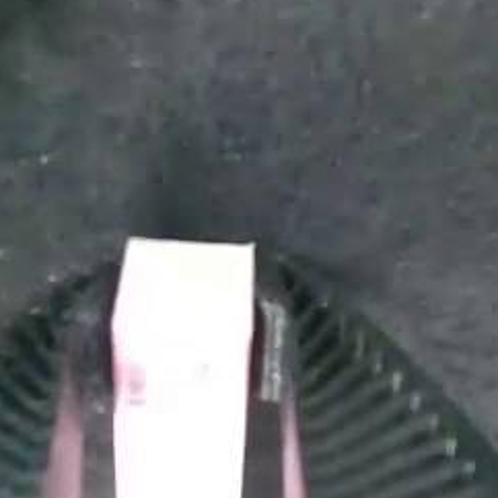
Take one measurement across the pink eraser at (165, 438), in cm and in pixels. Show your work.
Real size ≈ 1.7 cm
Opposite edges: (115, 436), (244, 442)
Size in the image = sqrt((244 - 115)^2 + (442 - 436)^2) = 129 px
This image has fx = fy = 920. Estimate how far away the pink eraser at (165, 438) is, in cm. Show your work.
Distance from the camera = focal length * real size / size in the image = 920 * 1.7 / 129 = 12.1 cm
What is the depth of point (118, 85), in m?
0.12
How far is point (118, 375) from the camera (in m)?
0.12
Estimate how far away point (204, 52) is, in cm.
11.5
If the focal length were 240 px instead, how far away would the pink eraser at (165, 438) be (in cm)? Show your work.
Distance from the camera = focal length * real size / size in the image = 240 * 1.7 / 129 = 3.2 cm
